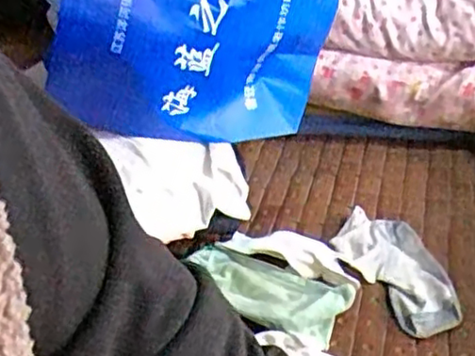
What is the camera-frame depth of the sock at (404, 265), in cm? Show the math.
Edges: (352, 211), (455, 328)
Physical size across the line of sight ≈ 17.8 cm
Size in the image = sqrt((455 - 352)^2 + (328 - 211)^2) = 156 px
Focal length ≈ 660 px
Distance from the camera = focal length * physical size / size in the image = 660 * 17.8 / 156 = 75.3 cm
